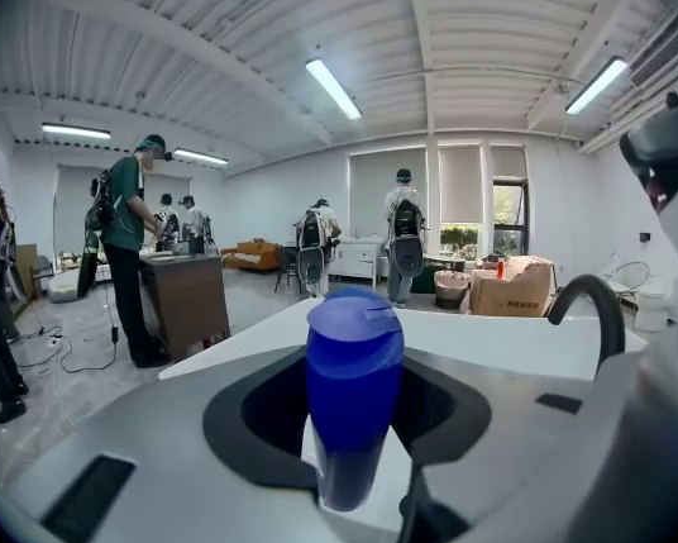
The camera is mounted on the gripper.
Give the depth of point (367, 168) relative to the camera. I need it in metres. 3.49 m
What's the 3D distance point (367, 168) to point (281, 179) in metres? 2.15 m
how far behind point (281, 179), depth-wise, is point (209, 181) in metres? 0.77 m
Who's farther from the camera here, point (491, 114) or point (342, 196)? Point (342, 196)
